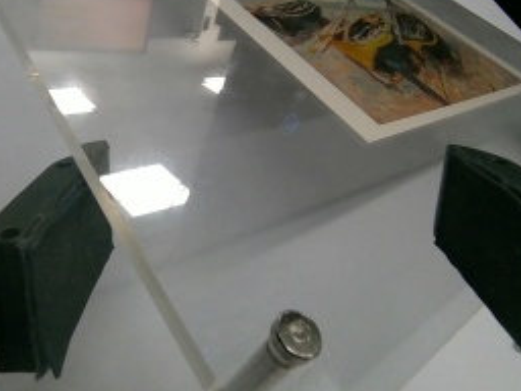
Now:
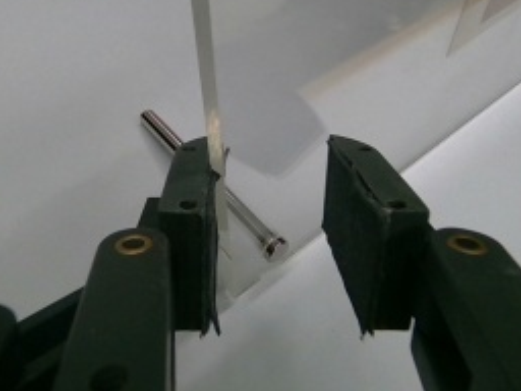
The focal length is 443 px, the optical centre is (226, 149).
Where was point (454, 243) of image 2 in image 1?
on the gripper
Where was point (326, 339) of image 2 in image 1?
out of view
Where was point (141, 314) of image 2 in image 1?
on the gripper
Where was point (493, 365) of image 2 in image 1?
on the gripper
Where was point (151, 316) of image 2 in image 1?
on the gripper
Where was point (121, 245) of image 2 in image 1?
on the gripper
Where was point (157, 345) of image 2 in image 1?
on the gripper
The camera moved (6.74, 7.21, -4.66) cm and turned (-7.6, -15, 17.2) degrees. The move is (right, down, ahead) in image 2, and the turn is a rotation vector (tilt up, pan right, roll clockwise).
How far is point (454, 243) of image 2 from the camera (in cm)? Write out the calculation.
Same point in image 1: it moves with the camera, so can't triangulate
Estimated depth ≈ 7.1 cm
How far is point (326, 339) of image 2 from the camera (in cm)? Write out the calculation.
Same point in image 1: out of view, so can't triangulate
Estimated depth ≈ 12.6 cm
